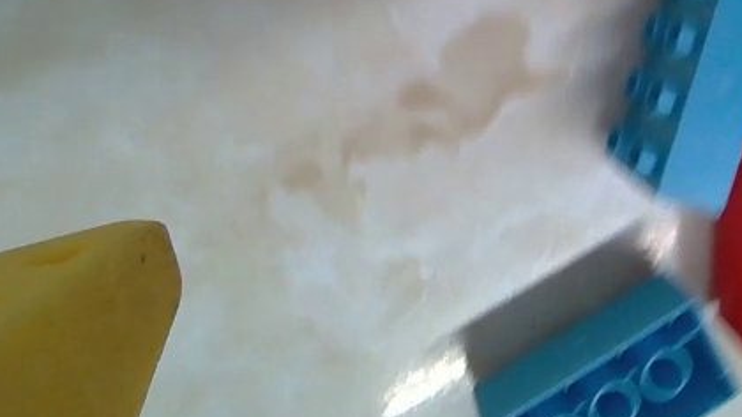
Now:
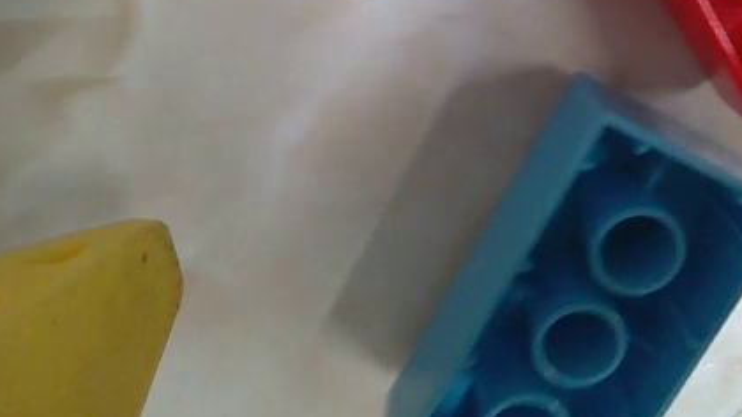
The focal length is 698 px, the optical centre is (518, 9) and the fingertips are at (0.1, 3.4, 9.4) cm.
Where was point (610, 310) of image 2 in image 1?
[635, 399]
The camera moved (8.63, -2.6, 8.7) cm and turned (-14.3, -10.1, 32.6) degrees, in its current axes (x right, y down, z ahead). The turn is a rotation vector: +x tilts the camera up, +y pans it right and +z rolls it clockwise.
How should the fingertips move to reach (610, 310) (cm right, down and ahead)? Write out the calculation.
In image 1: (635, 399)
Lens distortion: small
With the camera's turn undone = (635, 399) rotated by (14.3, 10.1, -32.6) degrees = (890, 69)
Parallax in x = 890 - 610 = 280 px
Pixels from centre = 890 - 518 = 372 px
Depth = (focal length · move right - pixels from centre · move ahead) / parallax = (698 · 8.63 - 372 · 8.7) / 280 = (6023.74 - 3236.4) / 280 = 2787.34 / 280 = 10.0 cm
Right of the camera = (x - centre x) · depth / focal length = (610 - 518) · 10.0 / 698 = 1.3 cm
Down from the camera = (y - centre y) · depth / focal length = (310 - 9) · 10.0 / 698 = 4.3 cm
Offset = (right, down, depth) - fingertips = (1.3, 4.3, 10.0) - (0.1, 3.4, 9.4) = (1.2, 0.9, 0.6) cm
Is that point where the fingertips would close? maybe
